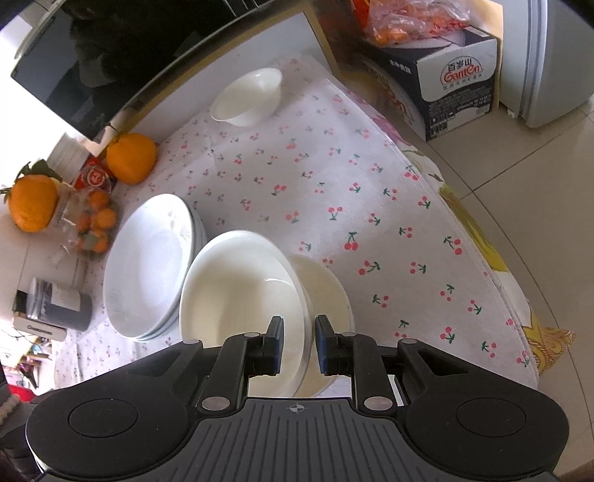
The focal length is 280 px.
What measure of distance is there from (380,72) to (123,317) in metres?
0.711

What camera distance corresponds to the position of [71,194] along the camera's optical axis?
13.68 inches

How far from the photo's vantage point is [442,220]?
0.212 m

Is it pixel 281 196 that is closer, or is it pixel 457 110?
pixel 281 196

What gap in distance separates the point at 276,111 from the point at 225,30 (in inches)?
10.17

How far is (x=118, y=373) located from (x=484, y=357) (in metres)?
0.216

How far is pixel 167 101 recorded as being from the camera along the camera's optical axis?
421 mm

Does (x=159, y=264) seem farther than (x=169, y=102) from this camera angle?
No

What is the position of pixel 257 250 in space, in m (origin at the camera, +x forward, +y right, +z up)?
(0.153, -0.022, 0.003)

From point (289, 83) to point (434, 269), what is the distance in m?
0.347

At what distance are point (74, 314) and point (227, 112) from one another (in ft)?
1.364

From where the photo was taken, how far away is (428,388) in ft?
0.188

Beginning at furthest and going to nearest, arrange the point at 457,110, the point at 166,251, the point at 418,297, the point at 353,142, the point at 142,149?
the point at 457,110, the point at 142,149, the point at 166,251, the point at 353,142, the point at 418,297

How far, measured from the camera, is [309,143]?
305mm

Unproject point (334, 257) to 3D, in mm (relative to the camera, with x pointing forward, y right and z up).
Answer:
(242, 32, -1)

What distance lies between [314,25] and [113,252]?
51.9 cm

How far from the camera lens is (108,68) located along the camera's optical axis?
0.939ft

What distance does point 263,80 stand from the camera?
1.150ft

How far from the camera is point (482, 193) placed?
1.636 feet

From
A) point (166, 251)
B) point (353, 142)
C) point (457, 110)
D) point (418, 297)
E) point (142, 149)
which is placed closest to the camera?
point (418, 297)

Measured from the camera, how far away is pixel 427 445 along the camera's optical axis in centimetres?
4.0

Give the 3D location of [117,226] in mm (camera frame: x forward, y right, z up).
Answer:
(416, -321, 54)

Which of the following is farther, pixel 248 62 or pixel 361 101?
pixel 248 62
